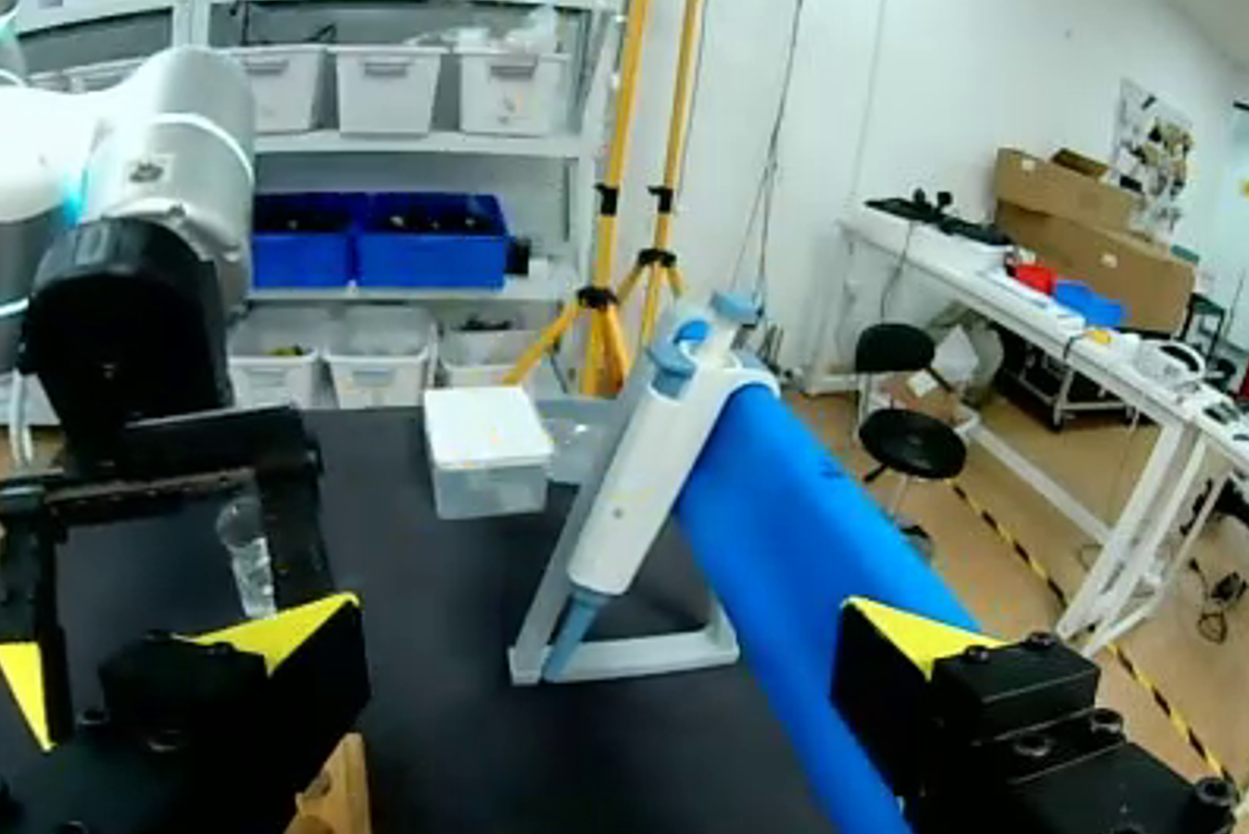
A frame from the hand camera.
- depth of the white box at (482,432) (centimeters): 59.0
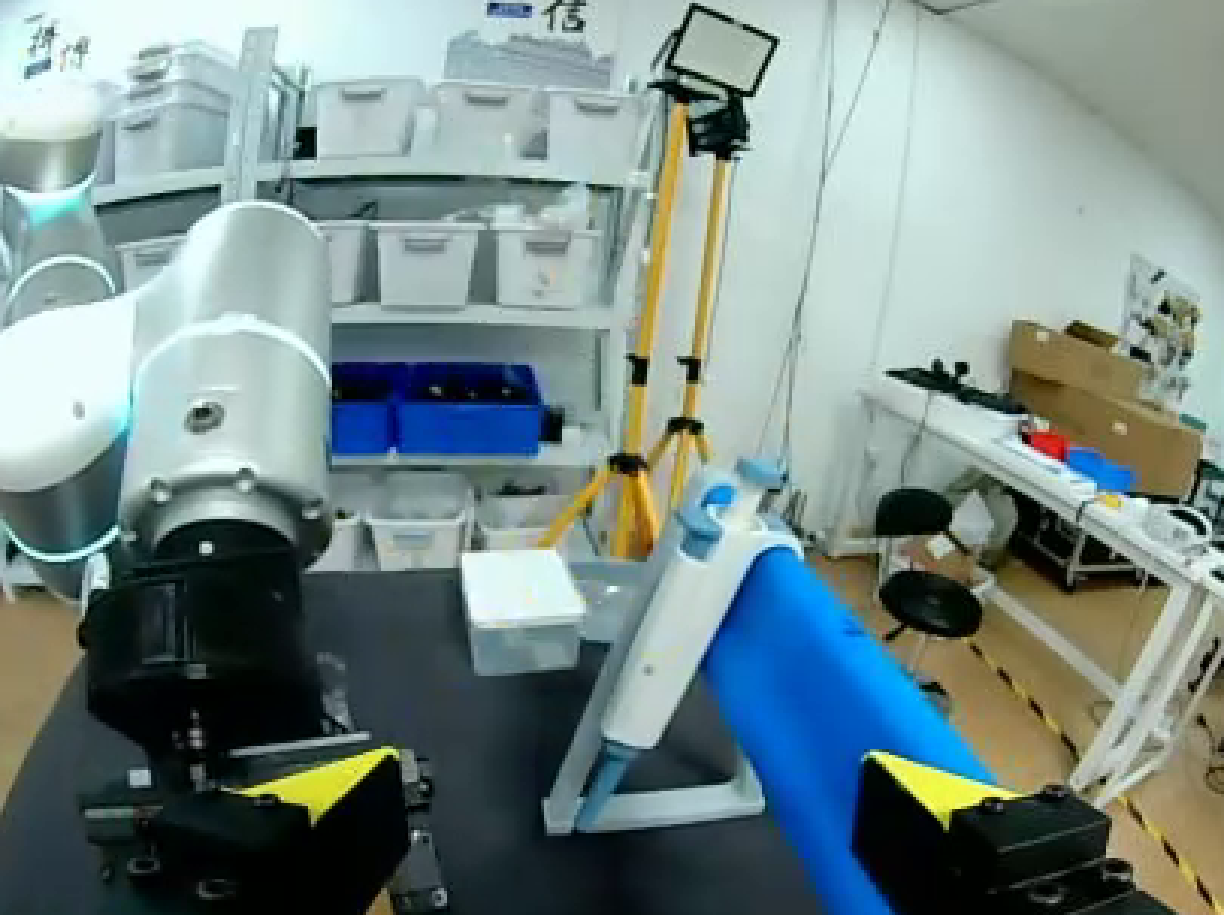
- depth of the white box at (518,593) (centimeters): 59.0
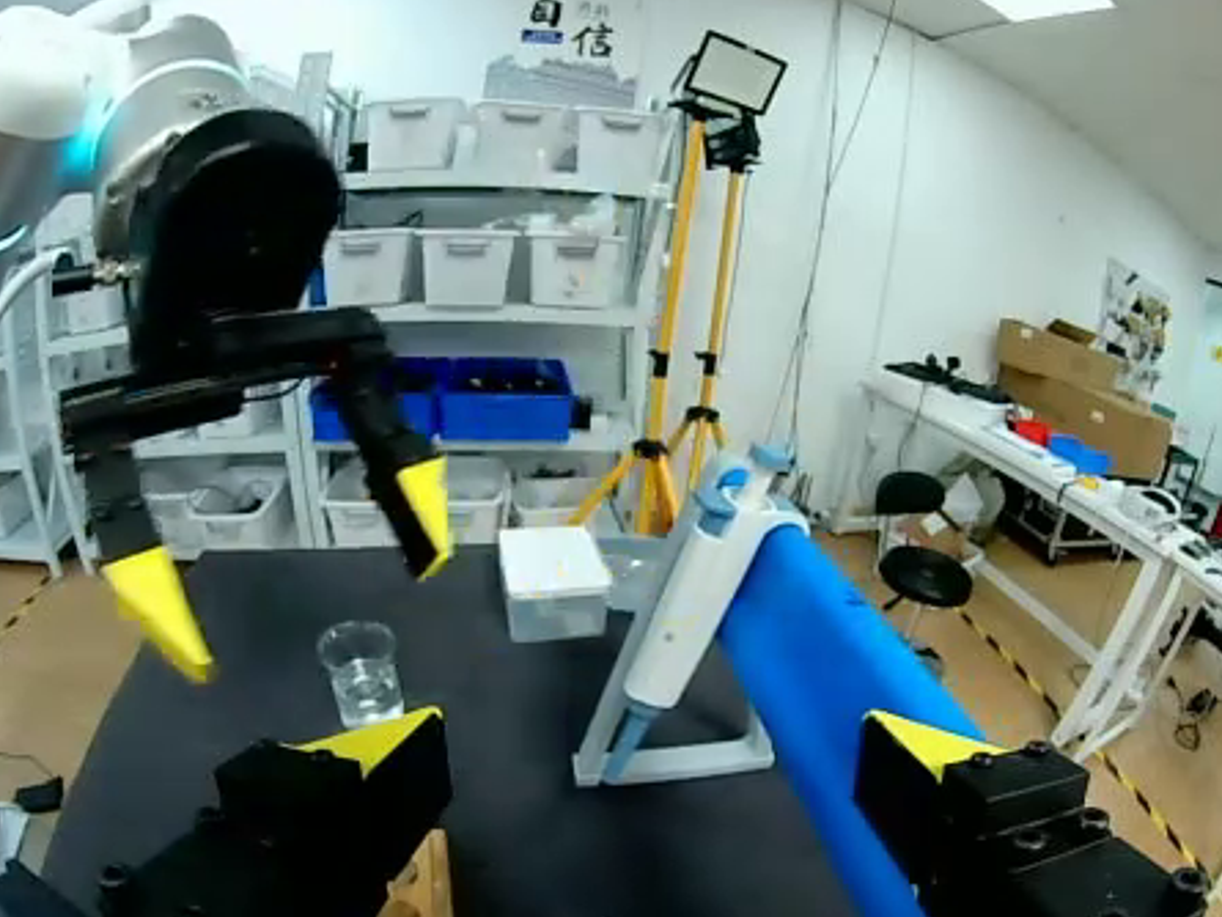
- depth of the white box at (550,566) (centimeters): 59.0
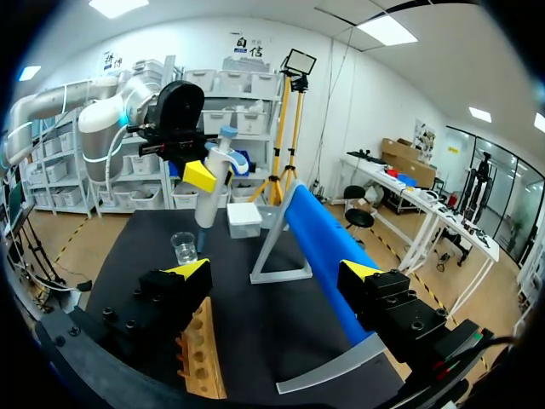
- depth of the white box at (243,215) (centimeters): 59.1
